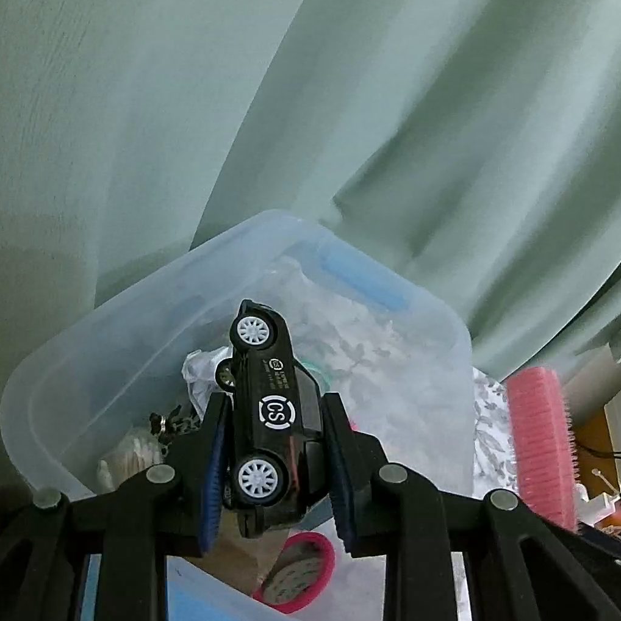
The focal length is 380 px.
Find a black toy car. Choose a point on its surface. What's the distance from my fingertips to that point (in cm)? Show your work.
Where the fingertips would meet: pixel (270, 405), depth: about 13.1 cm
Black toy car: pixel (277, 465), depth: about 8.9 cm
Forward = object depth - fingertip depth = 8.9 - 13.1 = -4.2 cm
Right of the fingertips: about 0.2 cm
Down from the fingertips: about 0.5 cm
Distance = sqrt(forward^2 + right^2 + down^2) = sqrt((-4.2)^2 + 0.2^2 + 0.5^2) = 4.2 cm
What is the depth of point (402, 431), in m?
0.407
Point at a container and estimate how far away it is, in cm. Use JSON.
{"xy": [94, 382], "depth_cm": 17.2}
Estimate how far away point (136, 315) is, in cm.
18.6
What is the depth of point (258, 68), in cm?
24.9
